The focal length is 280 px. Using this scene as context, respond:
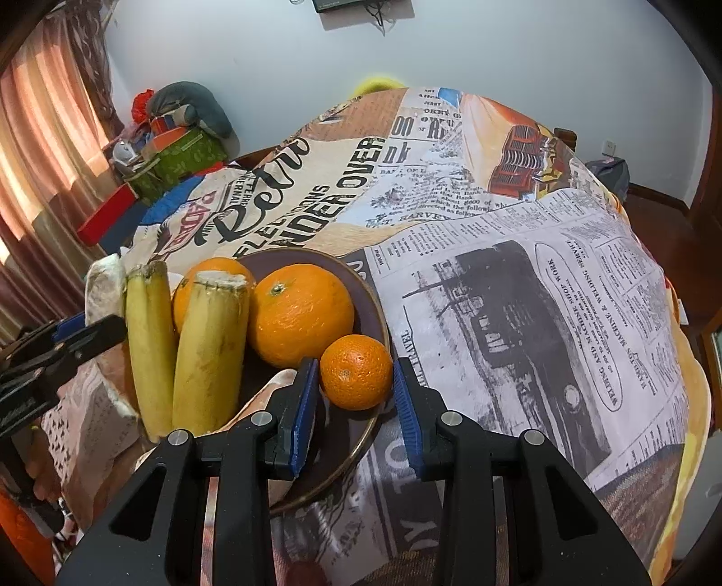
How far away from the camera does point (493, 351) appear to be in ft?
0.467

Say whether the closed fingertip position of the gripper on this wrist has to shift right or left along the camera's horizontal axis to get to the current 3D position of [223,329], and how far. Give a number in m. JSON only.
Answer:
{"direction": "left", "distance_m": 0.061}

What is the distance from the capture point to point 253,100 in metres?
1.187

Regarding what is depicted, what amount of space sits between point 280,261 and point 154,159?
1.518 meters

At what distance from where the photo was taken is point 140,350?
0.127m

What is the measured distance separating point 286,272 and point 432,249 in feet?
0.348

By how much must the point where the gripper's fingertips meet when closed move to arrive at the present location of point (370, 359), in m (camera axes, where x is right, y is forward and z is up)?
(0.006, -0.017, 0.012)

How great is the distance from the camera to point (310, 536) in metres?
0.100

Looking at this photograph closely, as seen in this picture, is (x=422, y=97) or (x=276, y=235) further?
(x=422, y=97)

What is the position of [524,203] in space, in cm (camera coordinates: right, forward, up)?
(17.0, 22.8, 9.5)

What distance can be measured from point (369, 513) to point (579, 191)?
366mm

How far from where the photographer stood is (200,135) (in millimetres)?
1249

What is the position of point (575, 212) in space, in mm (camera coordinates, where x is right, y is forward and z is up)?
(225, 206, 88)

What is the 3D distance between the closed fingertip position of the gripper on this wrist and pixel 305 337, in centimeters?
3.1

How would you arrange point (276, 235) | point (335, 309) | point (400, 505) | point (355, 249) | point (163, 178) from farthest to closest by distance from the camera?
point (163, 178)
point (276, 235)
point (355, 249)
point (335, 309)
point (400, 505)

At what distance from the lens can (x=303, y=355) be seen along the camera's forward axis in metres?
0.138

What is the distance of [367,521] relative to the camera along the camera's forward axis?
0.332ft

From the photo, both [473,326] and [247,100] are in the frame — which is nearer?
[473,326]

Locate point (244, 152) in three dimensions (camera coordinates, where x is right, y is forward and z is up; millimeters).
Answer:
(-683, 1489, 922)

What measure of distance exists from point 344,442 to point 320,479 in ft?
0.072

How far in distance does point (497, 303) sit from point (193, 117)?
1.732 meters

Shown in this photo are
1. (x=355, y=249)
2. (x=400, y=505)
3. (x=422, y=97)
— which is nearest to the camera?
(x=400, y=505)

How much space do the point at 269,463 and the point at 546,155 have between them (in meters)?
0.446

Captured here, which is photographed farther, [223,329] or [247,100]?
[247,100]

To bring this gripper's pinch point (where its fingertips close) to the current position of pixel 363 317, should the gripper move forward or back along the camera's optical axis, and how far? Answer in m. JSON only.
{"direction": "forward", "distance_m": 0.034}

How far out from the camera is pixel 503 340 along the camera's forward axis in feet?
0.475

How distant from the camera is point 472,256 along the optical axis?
0.602 ft
